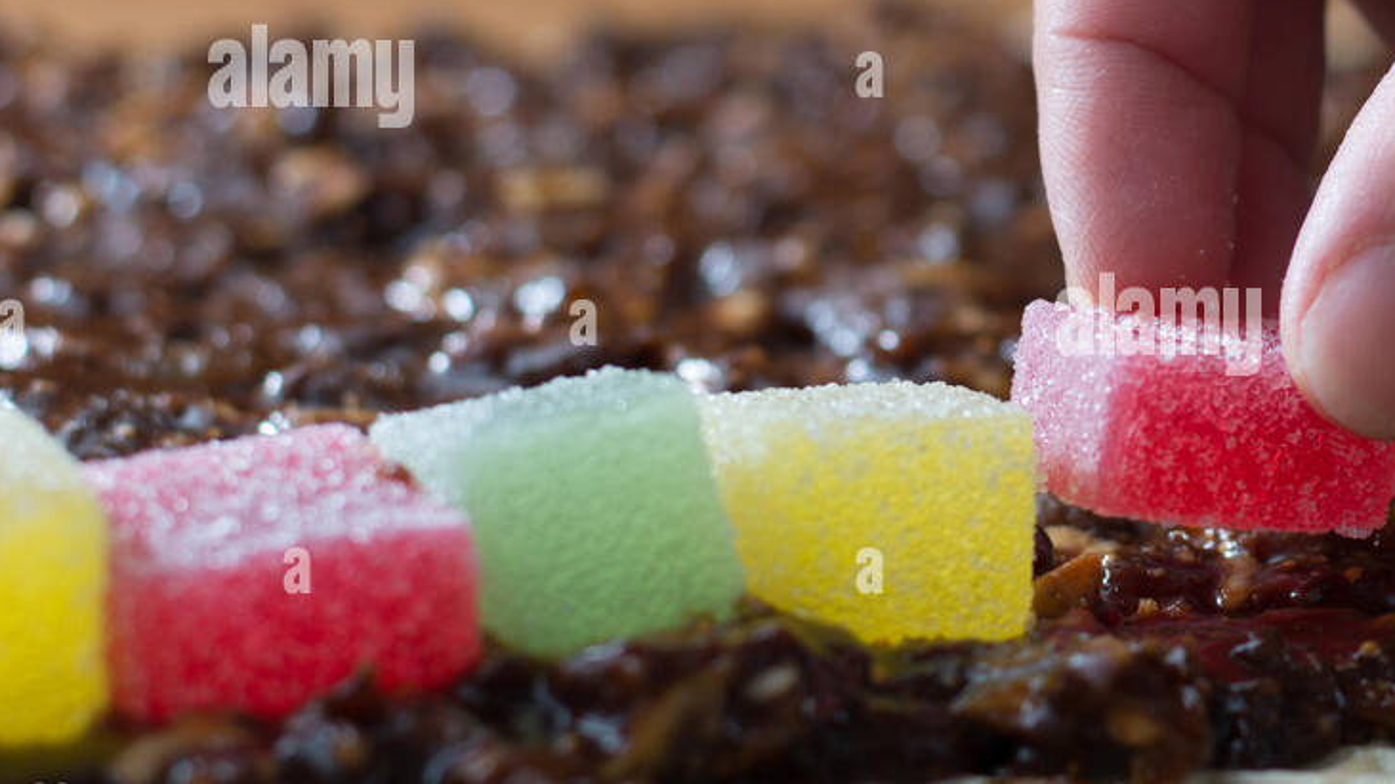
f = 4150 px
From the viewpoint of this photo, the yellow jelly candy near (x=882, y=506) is 0.308 m away.
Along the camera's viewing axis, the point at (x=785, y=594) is 0.312 m out.
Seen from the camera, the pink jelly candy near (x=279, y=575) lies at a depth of 0.291 m.
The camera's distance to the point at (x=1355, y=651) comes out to 0.319 m.
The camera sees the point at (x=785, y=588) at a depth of 0.312 m.
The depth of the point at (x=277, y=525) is 0.293 m.
